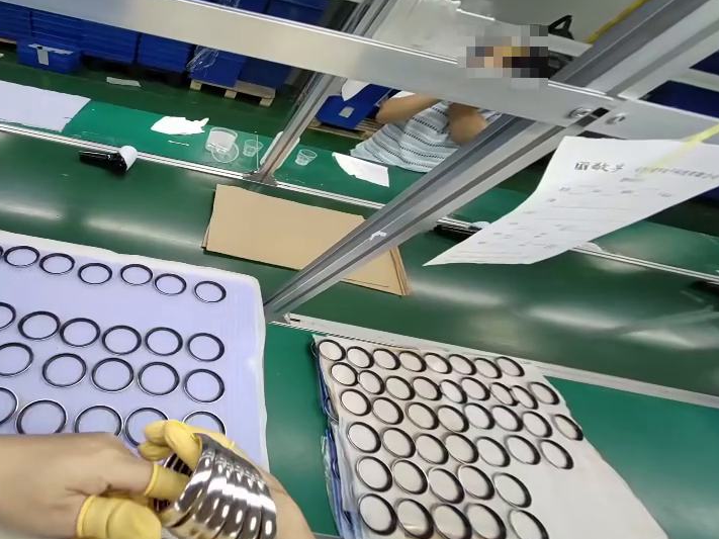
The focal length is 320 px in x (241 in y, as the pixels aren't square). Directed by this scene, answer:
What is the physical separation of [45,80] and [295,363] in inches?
152.92

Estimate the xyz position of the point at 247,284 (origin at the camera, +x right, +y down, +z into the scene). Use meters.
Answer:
(-0.162, 0.034, 0.560)

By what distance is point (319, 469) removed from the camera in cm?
56.2

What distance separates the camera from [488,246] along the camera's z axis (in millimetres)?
449

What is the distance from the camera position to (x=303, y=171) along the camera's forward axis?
1252 millimetres

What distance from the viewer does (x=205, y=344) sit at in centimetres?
43.3

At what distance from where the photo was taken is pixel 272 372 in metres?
0.619

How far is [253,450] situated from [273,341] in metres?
0.290

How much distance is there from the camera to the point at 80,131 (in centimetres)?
77.3

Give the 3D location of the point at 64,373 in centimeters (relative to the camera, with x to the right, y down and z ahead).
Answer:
(-31.6, 17.6, 28.2)

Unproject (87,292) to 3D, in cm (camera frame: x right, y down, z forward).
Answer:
(-35.4, 4.6, 36.4)

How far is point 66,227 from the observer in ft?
2.500

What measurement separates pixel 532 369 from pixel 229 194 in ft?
2.908

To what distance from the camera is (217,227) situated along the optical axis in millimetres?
787

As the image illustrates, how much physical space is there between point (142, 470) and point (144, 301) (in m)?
0.339

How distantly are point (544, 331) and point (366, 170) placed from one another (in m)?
1.031

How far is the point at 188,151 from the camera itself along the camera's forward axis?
3.201 feet
